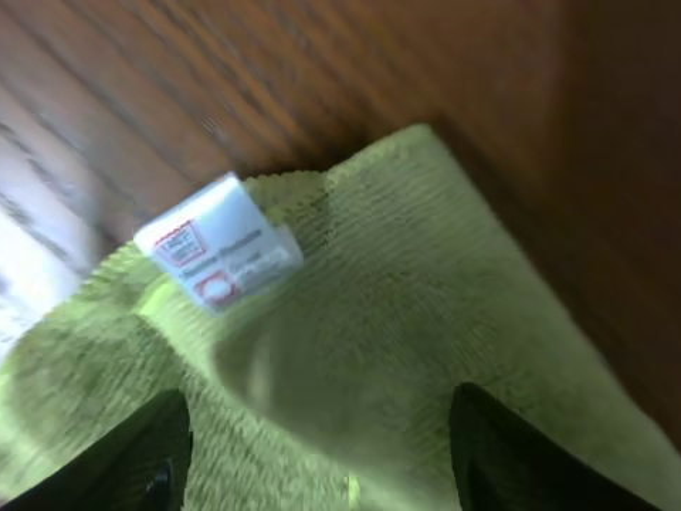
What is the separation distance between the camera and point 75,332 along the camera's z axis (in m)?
0.11

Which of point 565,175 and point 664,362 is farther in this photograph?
point 664,362

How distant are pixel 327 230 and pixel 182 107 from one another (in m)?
0.05

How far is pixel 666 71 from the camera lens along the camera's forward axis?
0.13 meters

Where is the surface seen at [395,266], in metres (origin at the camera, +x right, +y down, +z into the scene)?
(0.013, 0.003, 0.110)

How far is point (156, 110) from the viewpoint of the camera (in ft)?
0.38

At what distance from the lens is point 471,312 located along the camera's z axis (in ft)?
0.37

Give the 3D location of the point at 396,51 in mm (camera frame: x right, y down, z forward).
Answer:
(15, -53, 121)

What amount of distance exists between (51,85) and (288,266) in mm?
77

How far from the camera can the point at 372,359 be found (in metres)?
0.11

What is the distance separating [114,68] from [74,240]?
0.05 meters

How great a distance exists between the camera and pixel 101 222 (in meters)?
0.12

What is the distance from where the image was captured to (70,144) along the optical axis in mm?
116

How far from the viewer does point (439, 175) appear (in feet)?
0.35

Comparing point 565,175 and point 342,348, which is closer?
point 342,348

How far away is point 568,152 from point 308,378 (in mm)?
97

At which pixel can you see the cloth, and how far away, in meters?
(430, 327), 0.114 meters

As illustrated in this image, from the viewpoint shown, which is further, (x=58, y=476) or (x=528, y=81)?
(x=528, y=81)
